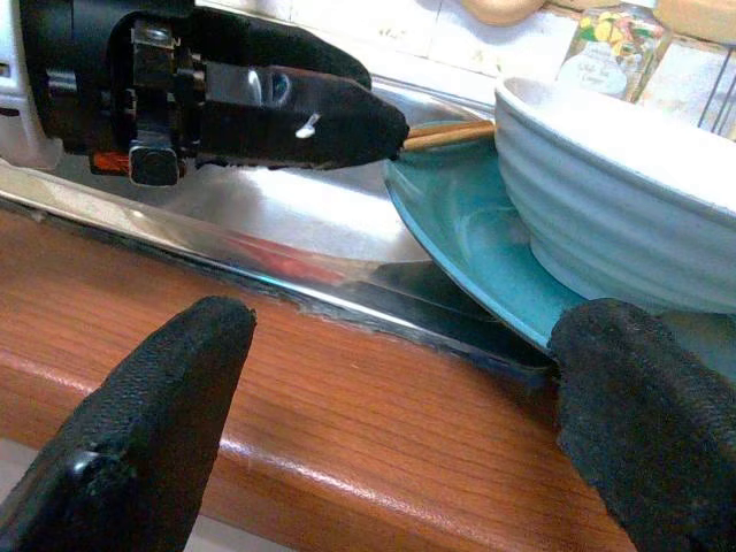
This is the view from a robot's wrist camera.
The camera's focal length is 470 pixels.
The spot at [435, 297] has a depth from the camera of 0.187 m.
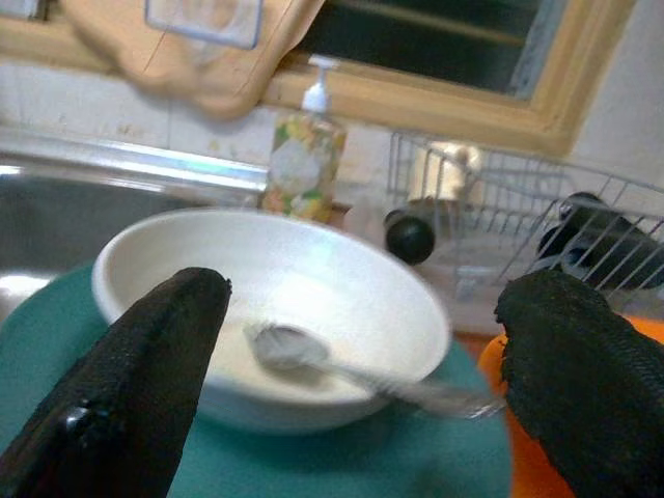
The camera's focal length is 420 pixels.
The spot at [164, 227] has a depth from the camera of 0.230 m.
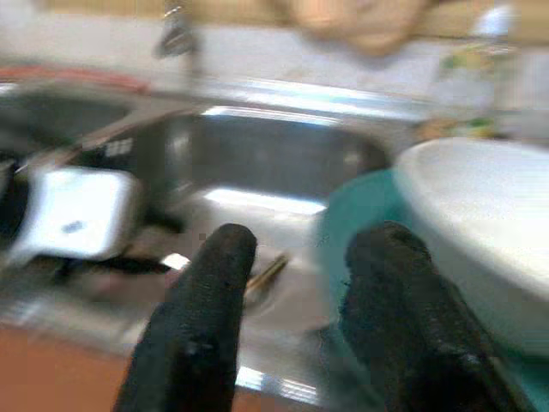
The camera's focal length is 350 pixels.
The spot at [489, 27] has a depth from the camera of 0.376 m.
